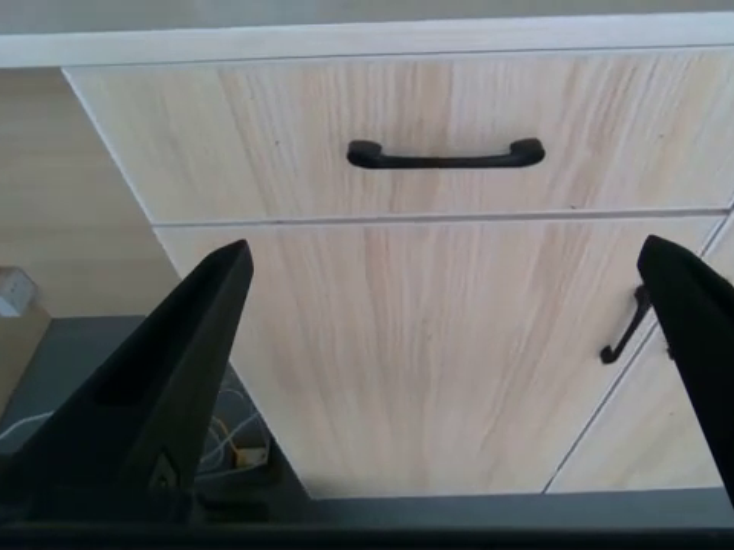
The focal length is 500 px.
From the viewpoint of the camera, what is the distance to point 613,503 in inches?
38.63

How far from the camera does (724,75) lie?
0.993 ft

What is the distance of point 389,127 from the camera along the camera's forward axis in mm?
337

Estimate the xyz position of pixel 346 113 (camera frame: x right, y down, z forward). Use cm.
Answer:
(-1.3, -10.4, 32.8)

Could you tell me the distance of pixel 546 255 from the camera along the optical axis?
459 mm

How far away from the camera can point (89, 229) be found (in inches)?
45.03

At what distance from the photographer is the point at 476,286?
49.9cm

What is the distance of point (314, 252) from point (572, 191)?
0.224m

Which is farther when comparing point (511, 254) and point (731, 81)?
point (511, 254)

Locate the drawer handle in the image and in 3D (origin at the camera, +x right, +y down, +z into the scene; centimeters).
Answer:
(445, 162), at (5.5, -7.8, 34.5)

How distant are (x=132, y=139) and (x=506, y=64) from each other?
24.7 cm

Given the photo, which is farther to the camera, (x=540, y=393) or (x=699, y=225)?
(x=540, y=393)

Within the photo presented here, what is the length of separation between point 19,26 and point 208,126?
11.3 cm

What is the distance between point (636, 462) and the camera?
87.9cm

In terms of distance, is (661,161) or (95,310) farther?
(95,310)

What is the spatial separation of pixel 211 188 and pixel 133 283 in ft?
3.325

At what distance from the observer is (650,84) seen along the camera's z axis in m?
0.308

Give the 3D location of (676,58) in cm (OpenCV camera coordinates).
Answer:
(19.1, -13.4, 29.4)
